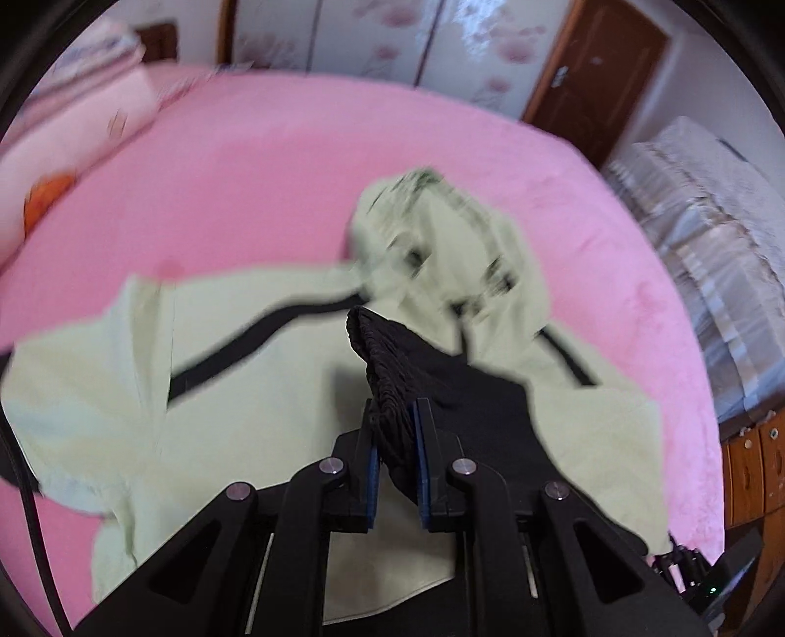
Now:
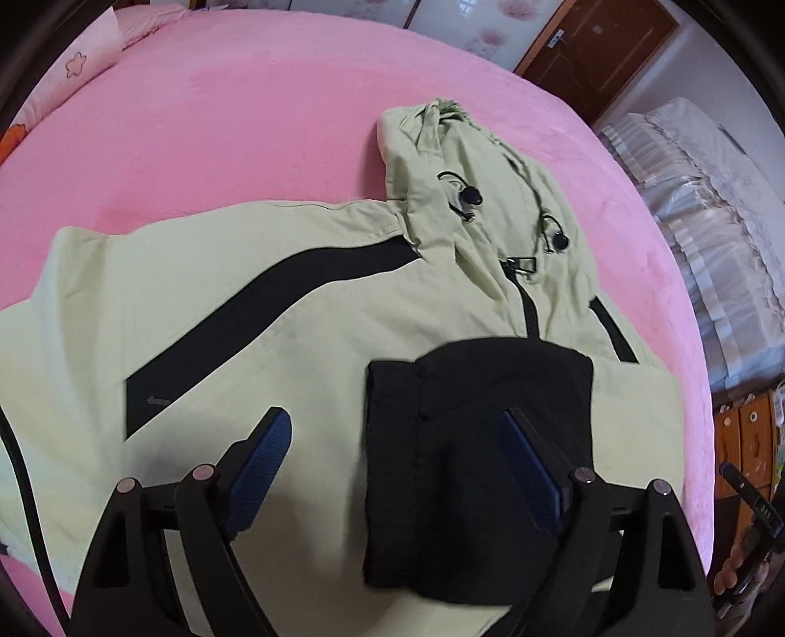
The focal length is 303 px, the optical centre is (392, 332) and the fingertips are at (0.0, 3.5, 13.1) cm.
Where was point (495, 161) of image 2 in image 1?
[458, 219]
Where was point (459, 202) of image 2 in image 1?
[406, 262]
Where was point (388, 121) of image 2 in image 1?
[364, 198]
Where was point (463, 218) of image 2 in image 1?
[410, 273]
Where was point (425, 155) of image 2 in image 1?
[389, 224]
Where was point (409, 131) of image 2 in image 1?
[381, 204]
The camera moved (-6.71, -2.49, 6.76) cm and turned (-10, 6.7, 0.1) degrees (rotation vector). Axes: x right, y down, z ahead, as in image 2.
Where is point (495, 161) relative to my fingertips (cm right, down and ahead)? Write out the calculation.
Same point in image 1: (458, 219)
Lens distortion: too large to triangulate
Estimated depth: about 26.2 cm
Right of the camera: about 10.6 cm
Down from the camera: about -17.5 cm
From the fingertips = (right, down, depth) - fingertips = (10.6, -17.5, 26.2) - (0.0, 3.5, 13.1) = (10.6, -21.0, 13.1) cm
Between the fingers? no
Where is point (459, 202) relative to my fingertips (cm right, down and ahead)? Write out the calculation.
Same point in image 1: (406, 262)
Lens distortion: small
Corrected for the turn = (406, 262) rotated by (10, -6.7, -0.1) degrees = (370, 203)
Disparity in x = 370 - 459 = -89 px
Pixels from centre = 370 - 392 = -22 px
Depth = (focal length * move right - pixels from centre * move ahead) / disparity = (303 * (-6.71) - (-22) * 6.76) / (-89) = (-2033.13 - (-148.72)) / (-89) = -1884.41 / (-89) = 21.2 cm
Right of the camera: about 5.1 cm
Down from the camera: about -9.9 cm
From the fingertips = (right, down, depth) - fingertips = (5.1, -9.9, 21.2) - (0.0, 3.5, 13.1) = (5.1, -13.4, 8.1) cm
Between the fingers? no
